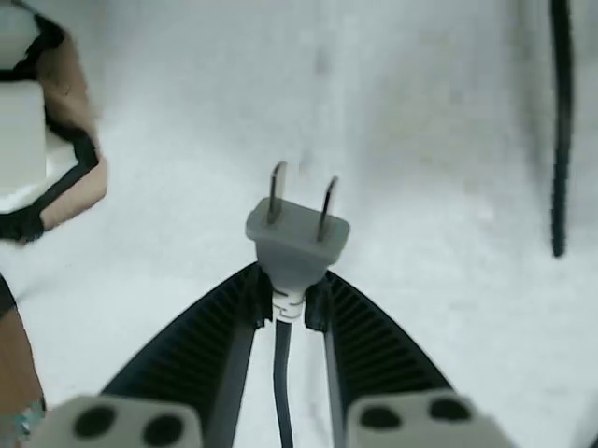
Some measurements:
1. How far is the spot at pixel (486, 385) from where the picture was taken?
[A] 38.5 in [B] 12.1 in [C] 6.7 in [D] 21.5 in
C
2. If you stretched a string from the spot at pixel (209, 272) straight to the spot at pixel (570, 345), how long would it be?
[A] 9.1 in [B] 5.7 in [C] 3.6 in
B
3. farther from camera: the spot at pixel (336, 85) than the spot at pixel (209, 272)?
[A] Yes [B] No
B
4. The spot at pixel (570, 345): less than 15 in from camera?
[A] No [B] Yes
B
5. please estimate depth for the spot at pixel (60, 105)
[A] 4.8 in [B] 7.1 in
B
6. Need depth of the spot at pixel (174, 269) from the camera.
[A] 7.8 in [B] 15.3 in
A
7. Say the depth of the spot at pixel (579, 226).
[A] 3.6 in [B] 8.6 in [C] 5.5 in [D] 2.3 in
C
